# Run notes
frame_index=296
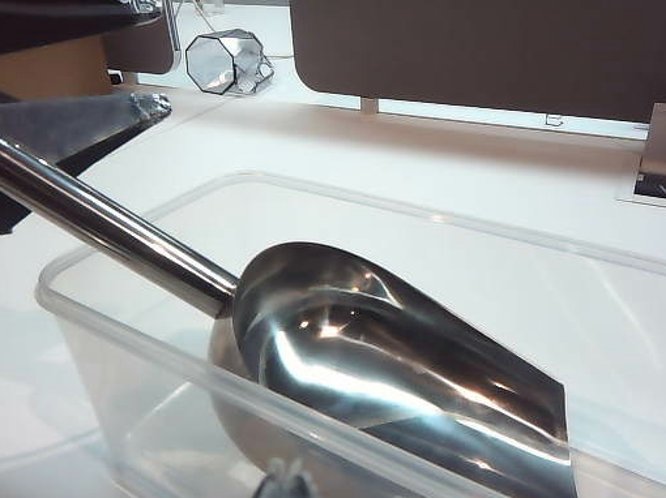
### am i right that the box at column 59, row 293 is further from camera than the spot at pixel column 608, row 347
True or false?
False.

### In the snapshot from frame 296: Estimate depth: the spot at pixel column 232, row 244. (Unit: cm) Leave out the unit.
33.2

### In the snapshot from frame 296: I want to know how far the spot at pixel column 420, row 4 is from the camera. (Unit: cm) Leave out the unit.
63.3

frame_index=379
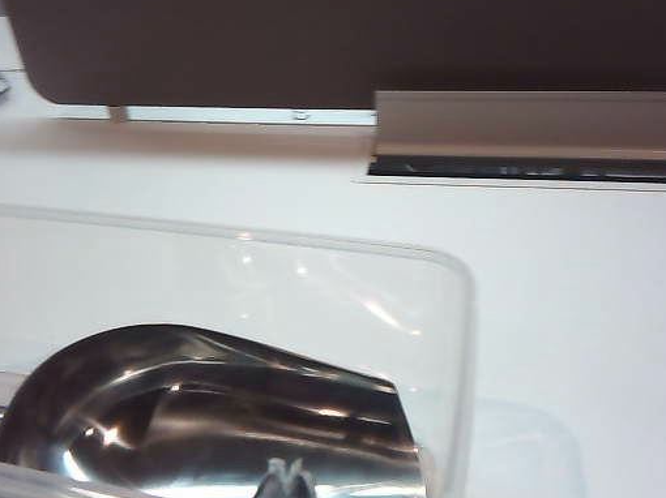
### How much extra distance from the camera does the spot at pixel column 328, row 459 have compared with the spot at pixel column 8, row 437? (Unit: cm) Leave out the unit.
3.3

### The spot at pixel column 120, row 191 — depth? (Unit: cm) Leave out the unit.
55.0

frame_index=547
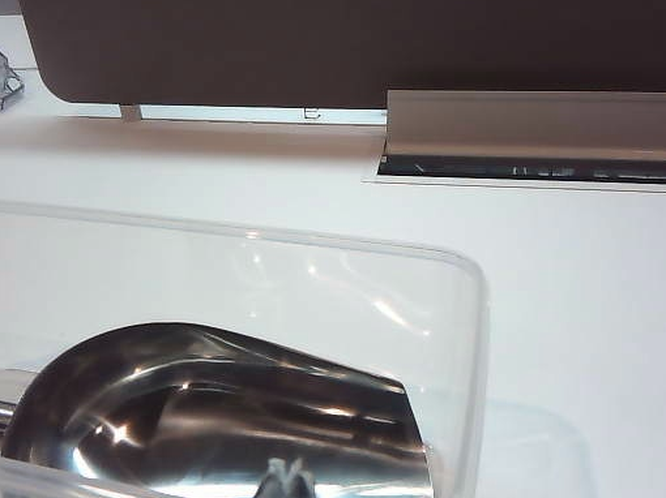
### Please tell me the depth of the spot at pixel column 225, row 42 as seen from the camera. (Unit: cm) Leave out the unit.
63.3

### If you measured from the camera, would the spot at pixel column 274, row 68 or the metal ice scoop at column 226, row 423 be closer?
metal ice scoop at column 226, row 423

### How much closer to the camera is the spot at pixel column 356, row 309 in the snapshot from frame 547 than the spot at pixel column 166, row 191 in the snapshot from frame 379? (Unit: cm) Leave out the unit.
25.3

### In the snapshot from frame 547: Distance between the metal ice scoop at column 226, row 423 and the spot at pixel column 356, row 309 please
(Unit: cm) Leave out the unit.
8.5

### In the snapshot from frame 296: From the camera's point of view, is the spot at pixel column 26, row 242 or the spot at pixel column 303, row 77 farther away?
spot at pixel column 303, row 77

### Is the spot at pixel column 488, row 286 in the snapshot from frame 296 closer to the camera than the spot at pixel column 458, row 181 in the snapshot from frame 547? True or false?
True.

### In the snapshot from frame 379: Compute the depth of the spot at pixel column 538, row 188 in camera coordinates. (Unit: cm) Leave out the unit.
53.5

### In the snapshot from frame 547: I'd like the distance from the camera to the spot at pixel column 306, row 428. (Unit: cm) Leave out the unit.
25.7

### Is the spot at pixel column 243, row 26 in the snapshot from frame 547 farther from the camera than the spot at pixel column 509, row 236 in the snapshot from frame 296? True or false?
True.

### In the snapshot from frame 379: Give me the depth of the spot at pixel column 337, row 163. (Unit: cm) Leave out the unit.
59.8

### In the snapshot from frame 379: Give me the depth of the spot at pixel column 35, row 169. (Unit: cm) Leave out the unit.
60.0

